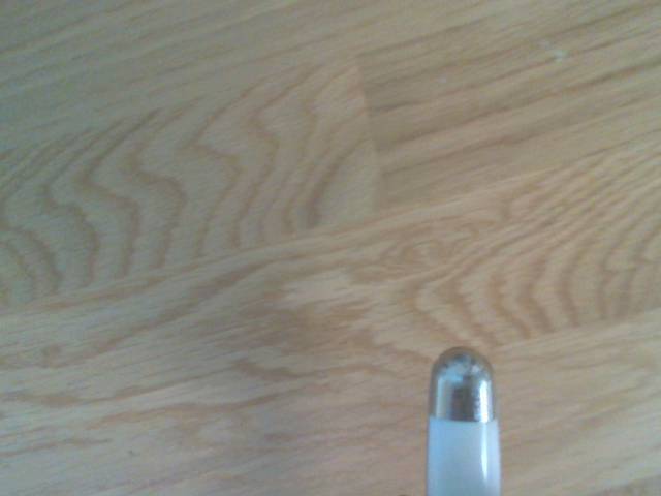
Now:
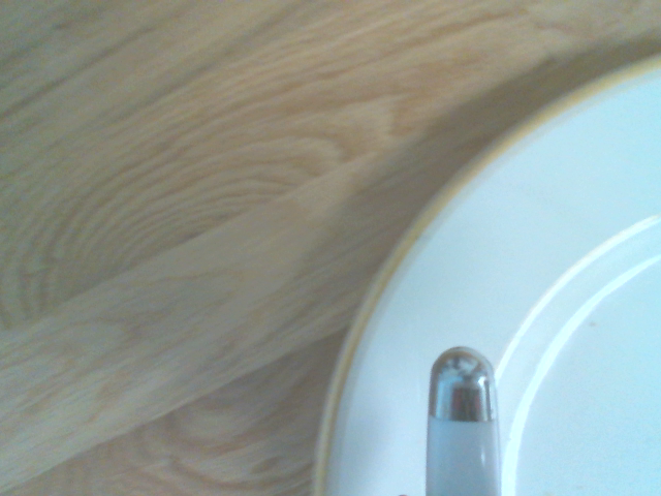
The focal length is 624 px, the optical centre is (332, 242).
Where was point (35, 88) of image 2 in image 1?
[643, 57]
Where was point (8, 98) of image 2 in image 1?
[607, 62]
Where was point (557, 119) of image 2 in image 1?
out of view
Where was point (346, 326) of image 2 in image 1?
out of view
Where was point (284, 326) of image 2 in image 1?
out of view
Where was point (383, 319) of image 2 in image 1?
out of view
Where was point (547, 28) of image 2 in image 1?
out of view
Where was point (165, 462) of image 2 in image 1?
out of view
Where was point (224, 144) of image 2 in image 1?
out of view
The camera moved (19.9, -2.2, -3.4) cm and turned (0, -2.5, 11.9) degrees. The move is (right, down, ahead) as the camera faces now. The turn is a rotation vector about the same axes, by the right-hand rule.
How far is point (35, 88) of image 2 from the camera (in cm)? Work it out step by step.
Match in image 1: (643, 57)
Lens distortion: small
With the camera's turn undone = (643, 57) rotated by (0, 2.5, -11.9) degrees = (631, -11)
Parallax in x = 631 - 35 = 596 px
Pixels from centre = 631 - 332 = 299 px
Depth = (focal length * move right - pixels from centre * move ahead) / parallax = (624 * 19.9 - 299 * (-3.4)) / 596 = (12417.6 - (-1016.6)) / 596 = 13434.2 / 596 = 22.5 cm
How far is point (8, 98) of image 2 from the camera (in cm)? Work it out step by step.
Match in image 1: (607, 62)
Lens distortion: small
With the camera's turn undone = (607, 62) rotated by (0, 2.5, -11.9) degrees = (596, 2)
Parallax in x = 596 - 8 = 588 px
Pixels from centre = 596 - 332 = 264 px
Depth = (focal length * move right - pixels from centre * move ahead) / parallax = (624 * 19.9 - 264 * (-3.4)) / 588 = (12417.6 - (-897.6)) / 588 = 13315.2 / 588 = 22.6 cm
